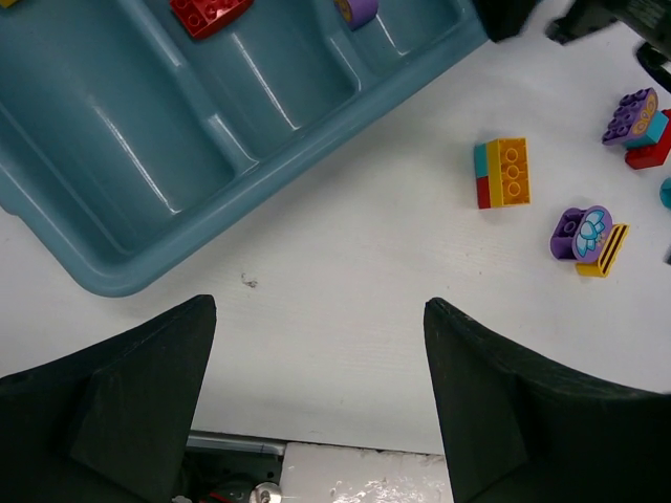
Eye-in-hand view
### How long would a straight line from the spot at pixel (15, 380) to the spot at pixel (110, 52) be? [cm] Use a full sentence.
As the crow flies, the spot at pixel (15, 380) to the spot at pixel (110, 52) is 33.3cm.

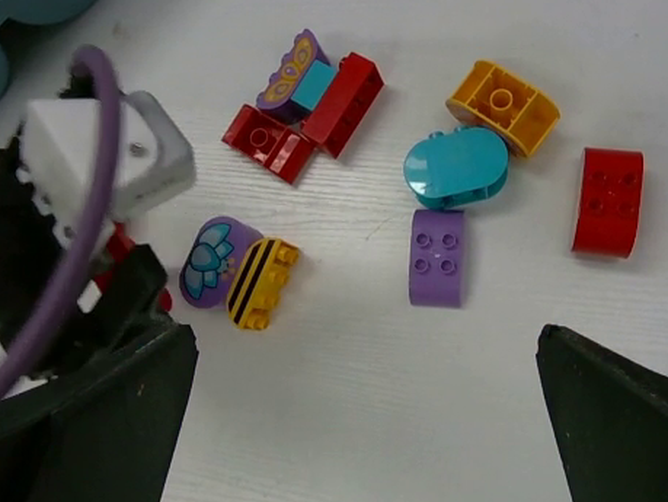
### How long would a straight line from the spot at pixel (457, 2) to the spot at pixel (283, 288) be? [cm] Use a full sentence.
As the crow flies, the spot at pixel (457, 2) to the spot at pixel (283, 288) is 23.1cm.

